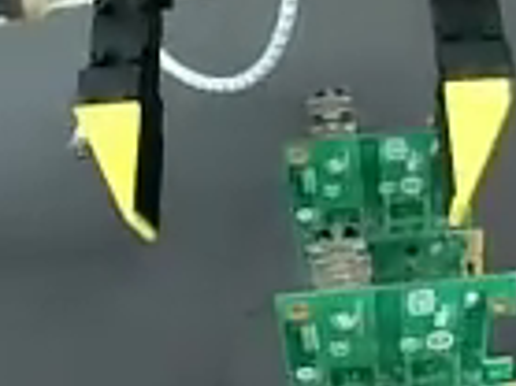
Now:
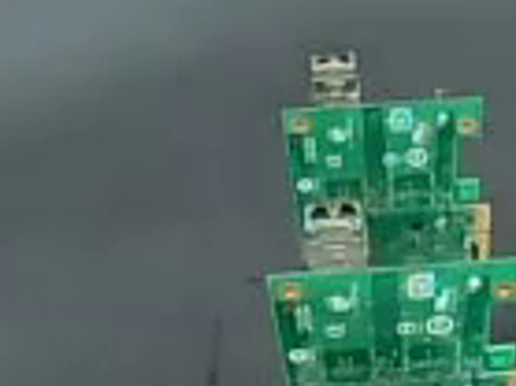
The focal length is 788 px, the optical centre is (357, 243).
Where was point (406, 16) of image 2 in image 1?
[393, 54]
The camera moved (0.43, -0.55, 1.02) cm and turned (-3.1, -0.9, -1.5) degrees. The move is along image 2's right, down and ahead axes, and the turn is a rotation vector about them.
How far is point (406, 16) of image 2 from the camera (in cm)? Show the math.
Same point in image 1: (393, 54)
Lens distortion: too large to triangulate
Depth ≈ 61.0 cm
